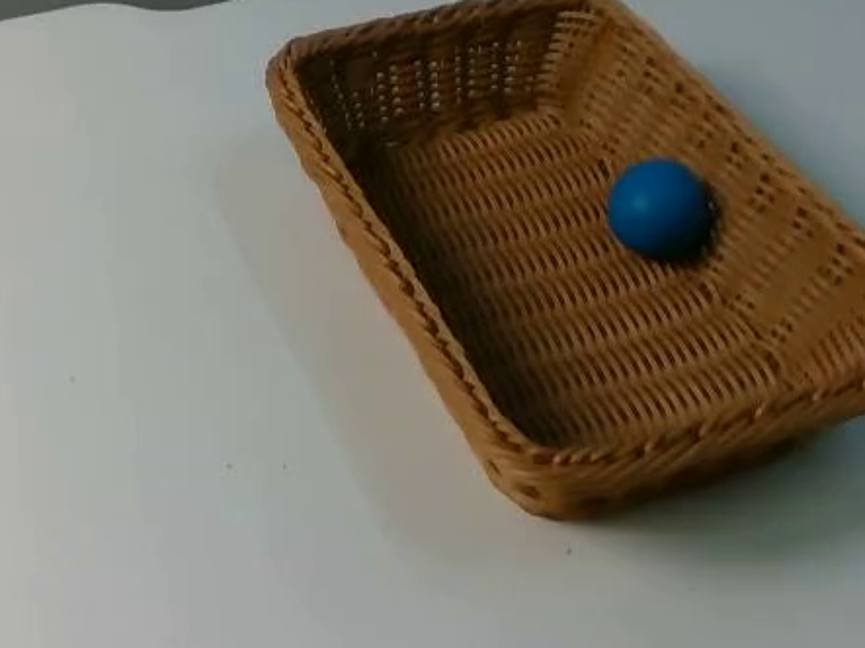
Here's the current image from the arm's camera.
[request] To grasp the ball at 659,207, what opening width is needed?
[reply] The breadth of the ball at 659,207 is about 5.1 centimeters.
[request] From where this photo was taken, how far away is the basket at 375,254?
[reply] In camera coordinates, the basket at 375,254 has a depth of 50.3 centimeters.
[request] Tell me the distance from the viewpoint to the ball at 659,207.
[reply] The camera sees the ball at 659,207 at a depth of 56.4 centimeters.
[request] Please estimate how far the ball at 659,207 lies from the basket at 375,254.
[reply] The 3D distance between the ball at 659,207 and the basket at 375,254 comes to 15.2 centimeters.
